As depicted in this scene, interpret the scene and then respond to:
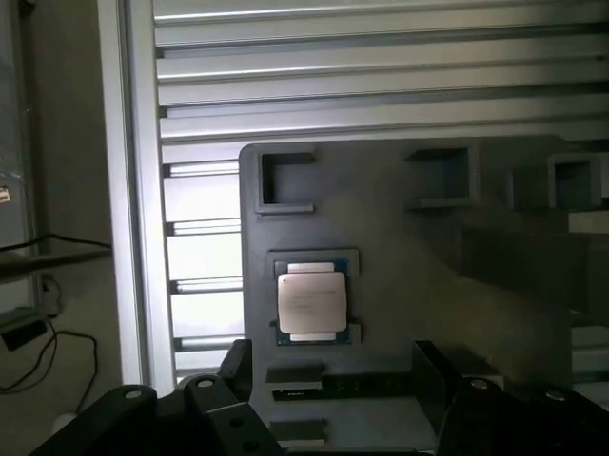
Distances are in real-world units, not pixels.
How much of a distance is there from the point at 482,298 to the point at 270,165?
16.4cm

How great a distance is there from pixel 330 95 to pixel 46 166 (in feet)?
3.67

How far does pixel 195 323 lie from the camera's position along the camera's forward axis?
0.830 ft

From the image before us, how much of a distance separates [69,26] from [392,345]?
1.28 metres

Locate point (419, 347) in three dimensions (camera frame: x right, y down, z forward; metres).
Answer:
(0.043, 0.043, 0.141)

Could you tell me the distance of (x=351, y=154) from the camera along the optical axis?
9.60 inches

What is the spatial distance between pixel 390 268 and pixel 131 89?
212mm

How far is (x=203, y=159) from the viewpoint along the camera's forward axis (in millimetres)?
250

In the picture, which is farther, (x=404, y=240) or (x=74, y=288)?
(x=74, y=288)

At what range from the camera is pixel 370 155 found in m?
0.24

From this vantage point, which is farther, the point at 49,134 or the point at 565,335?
the point at 49,134

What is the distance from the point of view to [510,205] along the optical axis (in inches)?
9.57

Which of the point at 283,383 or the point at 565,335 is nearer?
the point at 283,383

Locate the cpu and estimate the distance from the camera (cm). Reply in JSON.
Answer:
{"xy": [311, 302], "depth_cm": 23.0}

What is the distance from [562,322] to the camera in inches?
9.71

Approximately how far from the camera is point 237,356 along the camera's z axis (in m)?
0.13

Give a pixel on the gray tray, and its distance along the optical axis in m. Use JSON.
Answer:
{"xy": [408, 284], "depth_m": 0.245}

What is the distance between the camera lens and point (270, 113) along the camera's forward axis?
0.819ft

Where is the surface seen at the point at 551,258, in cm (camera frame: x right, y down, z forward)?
(9.7, 1.0, 14.5)
